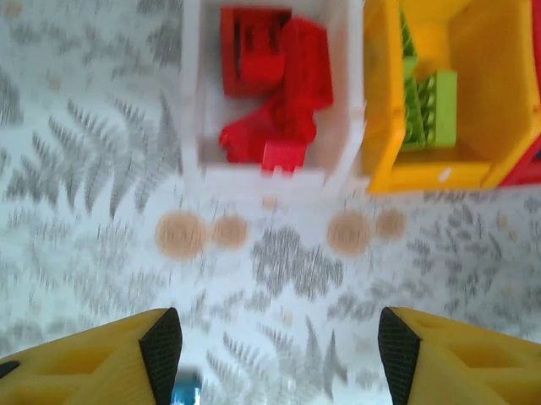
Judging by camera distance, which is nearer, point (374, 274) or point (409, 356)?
point (409, 356)

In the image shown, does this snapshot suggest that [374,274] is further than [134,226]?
Yes

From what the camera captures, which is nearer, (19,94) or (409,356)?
(409,356)

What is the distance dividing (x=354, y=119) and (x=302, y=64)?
59 millimetres

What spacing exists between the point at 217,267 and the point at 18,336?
0.526ft

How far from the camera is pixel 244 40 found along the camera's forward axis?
24.8 cm

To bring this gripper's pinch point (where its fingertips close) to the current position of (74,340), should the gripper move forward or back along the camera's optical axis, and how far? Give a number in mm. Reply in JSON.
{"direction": "back", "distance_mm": 23}

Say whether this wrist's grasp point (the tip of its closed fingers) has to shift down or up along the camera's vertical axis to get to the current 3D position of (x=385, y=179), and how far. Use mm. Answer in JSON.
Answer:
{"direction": "up", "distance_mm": 53}

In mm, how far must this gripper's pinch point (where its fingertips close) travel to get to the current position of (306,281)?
202

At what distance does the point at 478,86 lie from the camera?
11.23 inches

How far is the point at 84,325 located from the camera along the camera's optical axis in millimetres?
260

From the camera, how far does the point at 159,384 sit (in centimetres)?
7.9

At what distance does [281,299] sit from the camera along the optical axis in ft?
0.939

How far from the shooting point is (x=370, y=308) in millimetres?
299

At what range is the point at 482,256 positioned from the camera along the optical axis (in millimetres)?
320

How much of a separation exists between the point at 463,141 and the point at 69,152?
0.344 meters

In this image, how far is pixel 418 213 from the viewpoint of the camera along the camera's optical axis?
31.0cm

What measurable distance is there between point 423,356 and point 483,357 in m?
0.014

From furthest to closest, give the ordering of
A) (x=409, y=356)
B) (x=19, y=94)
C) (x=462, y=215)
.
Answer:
(x=462, y=215)
(x=19, y=94)
(x=409, y=356)

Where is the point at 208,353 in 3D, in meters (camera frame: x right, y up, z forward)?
(-0.055, -0.127, 0.275)

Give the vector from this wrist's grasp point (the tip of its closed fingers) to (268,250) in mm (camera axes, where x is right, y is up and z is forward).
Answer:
(-6, -7, 193)

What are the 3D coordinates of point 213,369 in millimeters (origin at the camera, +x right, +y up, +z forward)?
(-50, -140, 275)

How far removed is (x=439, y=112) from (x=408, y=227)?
106 mm

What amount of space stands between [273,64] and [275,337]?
222 millimetres

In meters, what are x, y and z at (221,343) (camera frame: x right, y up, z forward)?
(-0.044, -0.119, 0.277)

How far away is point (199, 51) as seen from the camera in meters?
0.212

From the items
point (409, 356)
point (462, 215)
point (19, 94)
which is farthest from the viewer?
point (462, 215)
